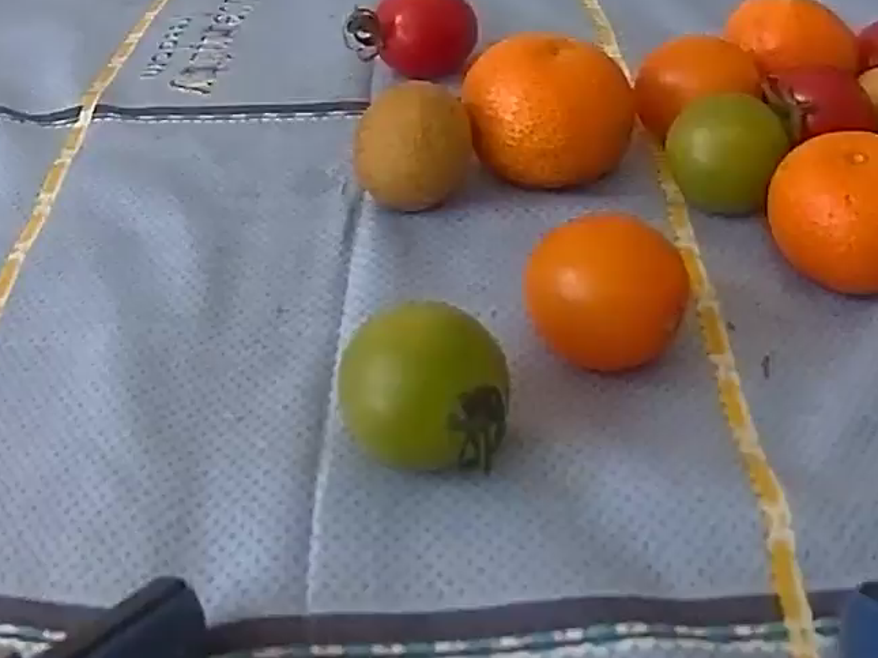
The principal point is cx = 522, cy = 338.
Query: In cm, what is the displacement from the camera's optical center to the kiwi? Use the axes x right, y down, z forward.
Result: -2.7, -4.7, 21.9
